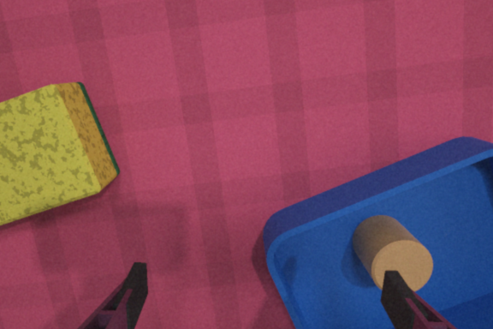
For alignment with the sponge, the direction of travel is left.
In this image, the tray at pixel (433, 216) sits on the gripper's right.
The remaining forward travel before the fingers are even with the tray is 11 cm.
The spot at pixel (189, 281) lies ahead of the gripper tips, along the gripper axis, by 10 cm.
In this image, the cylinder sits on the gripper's right.
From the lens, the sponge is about 21 cm away.
